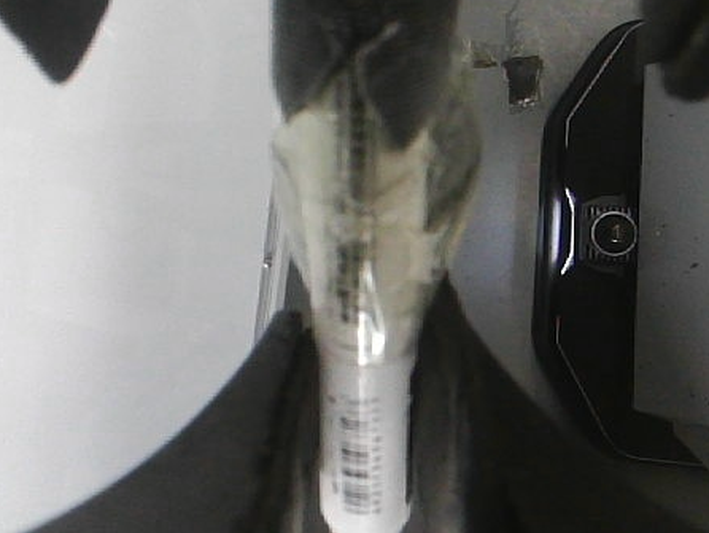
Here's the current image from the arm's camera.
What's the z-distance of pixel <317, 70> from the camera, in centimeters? Somewhere near 8.2 cm.
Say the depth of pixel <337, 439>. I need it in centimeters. It's 11.8 cm away.
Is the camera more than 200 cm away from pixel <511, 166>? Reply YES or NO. NO
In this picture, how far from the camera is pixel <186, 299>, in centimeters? The camera is 35.6 cm from pixel <186, 299>.
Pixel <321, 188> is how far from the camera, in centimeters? I'd estimate 9.4 cm.
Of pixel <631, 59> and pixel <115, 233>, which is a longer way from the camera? Pixel <631, 59> sits farther back.
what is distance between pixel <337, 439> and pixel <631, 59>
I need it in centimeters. Roughly 86.9 cm in a straight line.
